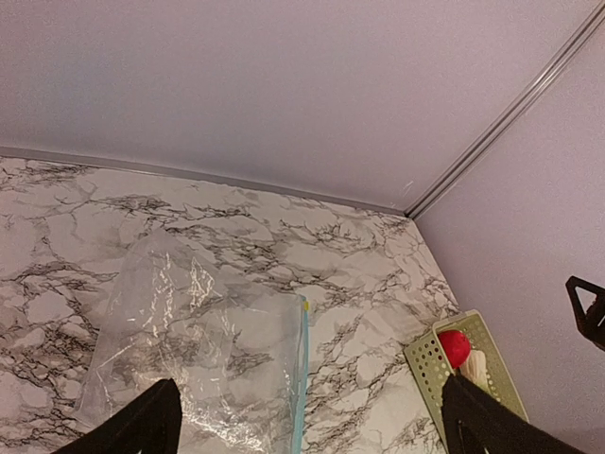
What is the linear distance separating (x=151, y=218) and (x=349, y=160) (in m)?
0.42

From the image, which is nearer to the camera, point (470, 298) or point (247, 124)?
point (247, 124)

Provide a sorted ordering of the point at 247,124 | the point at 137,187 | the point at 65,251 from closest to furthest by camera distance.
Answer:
1. the point at 65,251
2. the point at 137,187
3. the point at 247,124

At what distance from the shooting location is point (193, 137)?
0.50m

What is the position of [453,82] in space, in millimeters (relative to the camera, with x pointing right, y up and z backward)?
(305, 317, -574)

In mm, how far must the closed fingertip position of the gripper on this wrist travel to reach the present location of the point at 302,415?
302

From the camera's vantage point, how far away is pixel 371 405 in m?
0.43

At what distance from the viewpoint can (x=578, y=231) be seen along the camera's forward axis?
1.799 ft

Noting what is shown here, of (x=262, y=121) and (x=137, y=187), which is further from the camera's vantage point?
(x=262, y=121)

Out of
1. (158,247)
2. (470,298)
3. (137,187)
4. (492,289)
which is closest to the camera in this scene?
(158,247)

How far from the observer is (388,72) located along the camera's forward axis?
51.8 centimetres

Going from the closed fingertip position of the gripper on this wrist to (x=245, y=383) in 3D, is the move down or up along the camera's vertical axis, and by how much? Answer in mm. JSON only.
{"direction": "down", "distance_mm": 131}

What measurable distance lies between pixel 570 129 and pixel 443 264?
1.662 feet

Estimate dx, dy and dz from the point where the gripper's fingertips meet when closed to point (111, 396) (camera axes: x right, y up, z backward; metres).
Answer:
(-0.210, -0.119, -0.171)

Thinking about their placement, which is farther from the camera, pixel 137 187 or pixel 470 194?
pixel 470 194

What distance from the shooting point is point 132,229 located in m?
0.41

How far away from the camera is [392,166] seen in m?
0.74

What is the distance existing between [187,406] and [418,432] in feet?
1.21

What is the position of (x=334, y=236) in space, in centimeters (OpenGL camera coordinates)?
(5.2, -0.7, -64.3)

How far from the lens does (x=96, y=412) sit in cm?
24.4

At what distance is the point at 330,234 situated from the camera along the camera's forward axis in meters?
0.64

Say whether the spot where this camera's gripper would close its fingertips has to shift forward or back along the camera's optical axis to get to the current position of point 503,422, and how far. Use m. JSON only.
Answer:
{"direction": "back", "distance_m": 0.034}

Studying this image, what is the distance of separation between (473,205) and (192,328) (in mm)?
750

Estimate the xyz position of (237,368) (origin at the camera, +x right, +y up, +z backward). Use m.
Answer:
(-0.088, -0.167, -0.367)

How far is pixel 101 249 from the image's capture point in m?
0.36

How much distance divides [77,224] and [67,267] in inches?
2.72

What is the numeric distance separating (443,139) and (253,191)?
47.7cm
